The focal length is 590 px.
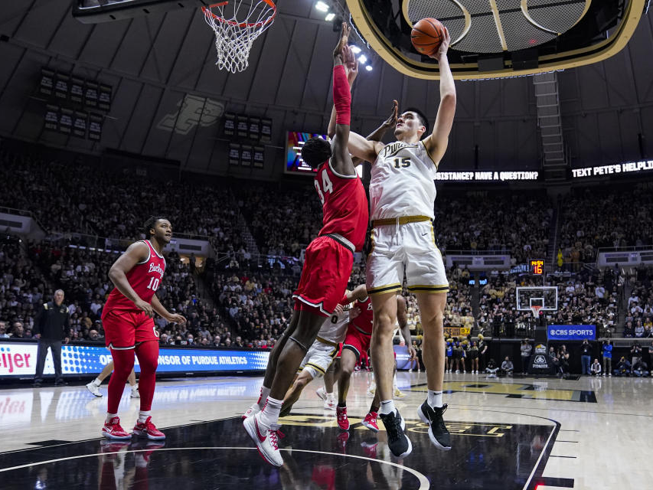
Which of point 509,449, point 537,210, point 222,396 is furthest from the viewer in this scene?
point 537,210

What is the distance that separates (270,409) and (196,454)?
48.0 inches

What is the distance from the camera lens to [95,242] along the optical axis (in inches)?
970

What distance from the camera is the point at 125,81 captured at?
1059 inches

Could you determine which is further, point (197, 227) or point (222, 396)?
point (197, 227)

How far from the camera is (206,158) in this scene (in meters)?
31.8

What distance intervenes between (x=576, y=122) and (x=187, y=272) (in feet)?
71.8

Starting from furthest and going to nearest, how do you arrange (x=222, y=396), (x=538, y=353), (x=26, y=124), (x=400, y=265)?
(x=26, y=124) → (x=538, y=353) → (x=222, y=396) → (x=400, y=265)

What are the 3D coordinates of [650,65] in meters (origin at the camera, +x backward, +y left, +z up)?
(-27.41, -15.10, 8.37)

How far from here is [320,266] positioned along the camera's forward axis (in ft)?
13.9

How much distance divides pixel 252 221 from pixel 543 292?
50.4 feet

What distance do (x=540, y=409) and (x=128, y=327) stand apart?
660 cm

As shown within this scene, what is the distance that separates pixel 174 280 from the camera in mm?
24205

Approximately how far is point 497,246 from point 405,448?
98.0 feet

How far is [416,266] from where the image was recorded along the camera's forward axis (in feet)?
14.0

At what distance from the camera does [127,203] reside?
27894 mm

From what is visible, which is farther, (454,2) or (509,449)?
(454,2)

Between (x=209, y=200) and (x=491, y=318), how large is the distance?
15629mm

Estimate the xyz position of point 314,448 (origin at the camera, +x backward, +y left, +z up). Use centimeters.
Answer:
(-520, 11, -180)

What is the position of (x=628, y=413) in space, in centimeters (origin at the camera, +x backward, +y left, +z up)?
(-883, -454, -254)

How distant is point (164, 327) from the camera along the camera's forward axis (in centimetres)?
1999

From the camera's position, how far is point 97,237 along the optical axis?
24.6 metres

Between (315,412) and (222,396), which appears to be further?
(222,396)
